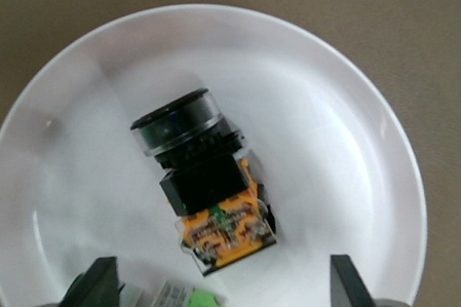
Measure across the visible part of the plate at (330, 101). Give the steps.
Actual span ≈ 12.3 cm
Opposite edges: (193, 283), (244, 10)
Apparent span = √((244 - 193)² + (283 - 10)²) = 278 px
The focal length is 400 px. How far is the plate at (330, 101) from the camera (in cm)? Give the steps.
Distance = focal length × actual span / apparent span = 400 × 12.3 / 278 = 17.7 cm
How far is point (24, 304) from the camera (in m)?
0.173
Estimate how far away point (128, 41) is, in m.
0.163
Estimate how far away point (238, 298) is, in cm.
18.1
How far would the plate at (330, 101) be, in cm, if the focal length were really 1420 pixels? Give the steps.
Distance = focal length × actual span / apparent span = 1420 × 12.3 / 278 = 62.8 cm
